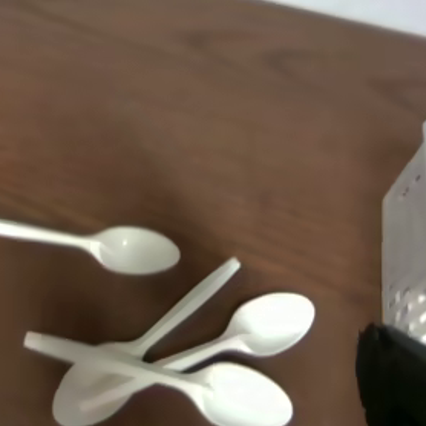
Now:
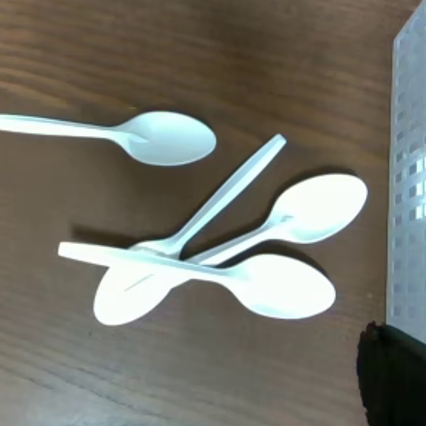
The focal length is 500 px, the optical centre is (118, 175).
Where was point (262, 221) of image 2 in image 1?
[221, 332]
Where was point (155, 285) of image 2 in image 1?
[118, 387]
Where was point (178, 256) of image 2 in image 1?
[142, 359]
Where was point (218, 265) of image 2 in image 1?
[180, 371]
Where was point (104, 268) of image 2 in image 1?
[68, 365]
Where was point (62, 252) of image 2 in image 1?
[27, 342]
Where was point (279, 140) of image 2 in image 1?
[235, 262]
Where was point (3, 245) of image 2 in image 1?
out of view
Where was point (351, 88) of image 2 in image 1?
[293, 225]
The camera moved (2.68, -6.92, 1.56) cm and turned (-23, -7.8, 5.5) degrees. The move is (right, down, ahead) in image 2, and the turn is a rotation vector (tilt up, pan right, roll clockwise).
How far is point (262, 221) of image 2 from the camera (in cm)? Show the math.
In image 1: (221, 332)
Lens distortion: small
With the camera's turn undone = (221, 332) rotated by (23, 7.8, -5.5) degrees = (295, 114)
Shift in y = 114 - 221 = -107 px
Pixels from centre = 114 - 175 = -61 px
Depth = (focal length · move down - pixels from centre · move ahead) / shift = (500 · (-6.92) - (-61) · 1.56) / (-107) = (-3460 - (-95.16)) / (-107) = -3364.84 / (-107) = 31.4 cm
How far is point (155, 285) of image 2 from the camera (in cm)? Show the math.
In image 1: (118, 387)
Lens distortion: small
With the camera's turn undone = (118, 387) rotated by (23, 7.8, -5.5) degrees = (194, 172)
Shift in y = 172 - 285 = -113 px
Pixels from centre = 172 - 175 = -3 px
Depth = (focal length · move down - pixels from centre · move ahead) / shift = (500 · (-6.92) - (-3) · 1.56) / (-113) = (-3460 - (-4.68)) / (-113) = -3455.32 / (-113) = 30.6 cm
